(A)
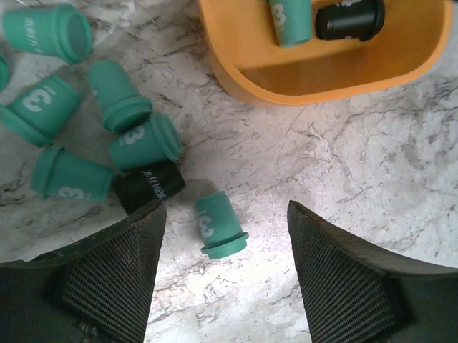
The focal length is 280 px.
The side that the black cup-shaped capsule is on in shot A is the right.
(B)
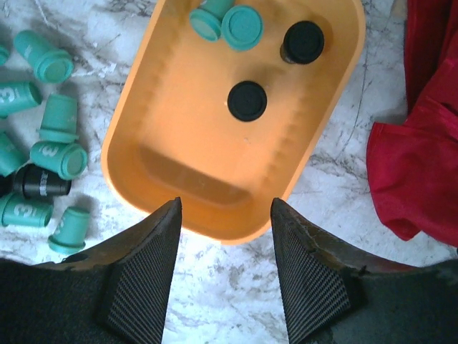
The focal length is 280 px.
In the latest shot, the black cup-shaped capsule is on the right.
